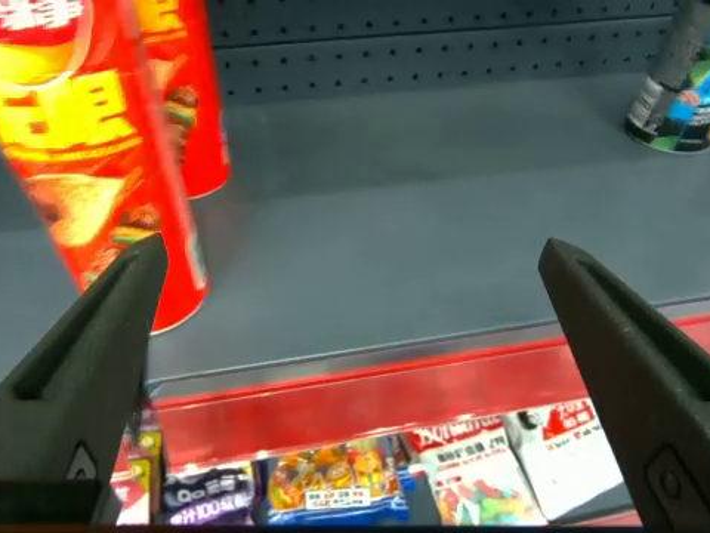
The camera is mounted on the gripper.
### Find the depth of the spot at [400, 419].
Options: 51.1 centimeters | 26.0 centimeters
26.0 centimeters

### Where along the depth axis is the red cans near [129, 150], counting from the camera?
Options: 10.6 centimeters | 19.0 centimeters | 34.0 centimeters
19.0 centimeters

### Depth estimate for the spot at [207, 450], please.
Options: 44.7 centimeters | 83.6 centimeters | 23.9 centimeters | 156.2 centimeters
23.9 centimeters

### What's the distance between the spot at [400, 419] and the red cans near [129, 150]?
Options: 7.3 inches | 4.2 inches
7.3 inches

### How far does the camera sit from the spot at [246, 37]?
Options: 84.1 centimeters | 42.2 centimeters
42.2 centimeters

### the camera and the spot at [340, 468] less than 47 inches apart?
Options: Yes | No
Yes

